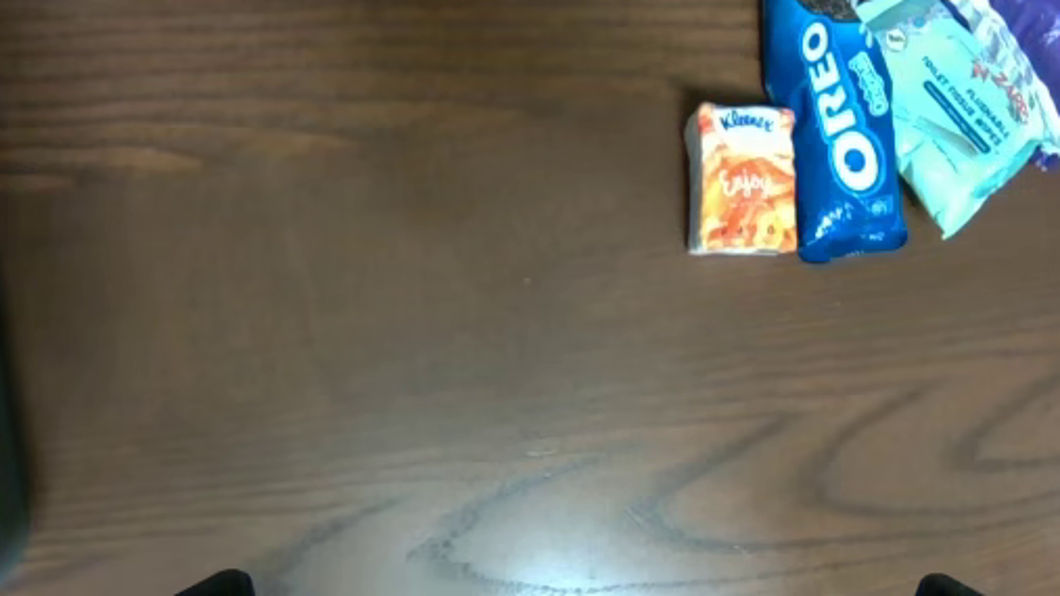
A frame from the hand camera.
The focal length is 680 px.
If a sheet were pulled sideways across the picture so it covered the mint-green packet at (971,126) before the orange packet at (736,136), which side would it come from, left or right?
Right.
Should a gripper that must stay clear of the mint-green packet at (971,126) avoid moving right from the orange packet at (736,136), as seen by the camera?
Yes.
If air were blown at the blue packet at (826,74) from the photo's middle outward, which way would the blue packet at (826,74) be pushed, left or right?
Right.
